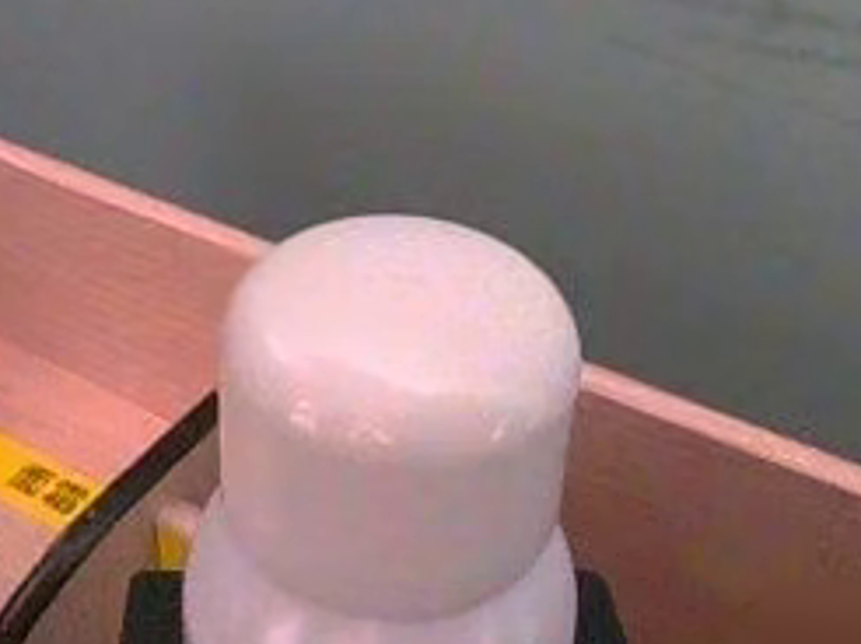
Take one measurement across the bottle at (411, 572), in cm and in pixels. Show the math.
Real size ≈ 3.9 cm
Endpoints: (187, 567), (572, 577)
Size in the image = √((572 - 187)² + (577 - 567)²) = 385 px
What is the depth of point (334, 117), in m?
0.359
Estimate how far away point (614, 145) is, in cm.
31.5
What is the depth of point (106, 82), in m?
0.401
